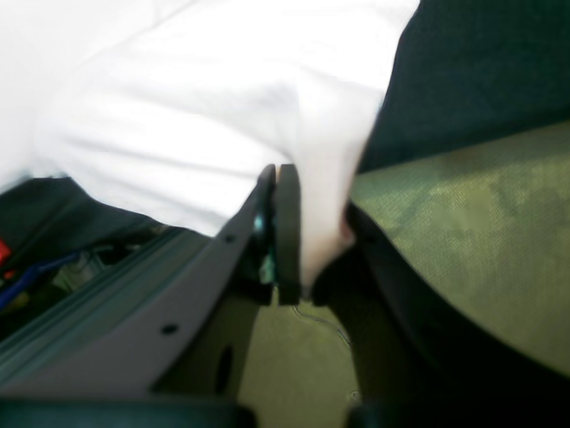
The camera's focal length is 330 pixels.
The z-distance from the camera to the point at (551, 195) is 35.0 inches.
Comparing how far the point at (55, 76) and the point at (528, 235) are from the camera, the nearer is the point at (55, 76).
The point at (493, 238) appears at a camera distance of 38.1 inches.
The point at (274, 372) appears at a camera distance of 51.8 inches.
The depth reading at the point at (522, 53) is 5.4 inches.
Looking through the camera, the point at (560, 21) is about 5.1 inches away.
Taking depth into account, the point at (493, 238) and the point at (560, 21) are 39.4 inches apart.
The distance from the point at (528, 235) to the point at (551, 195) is 5.2 inches.
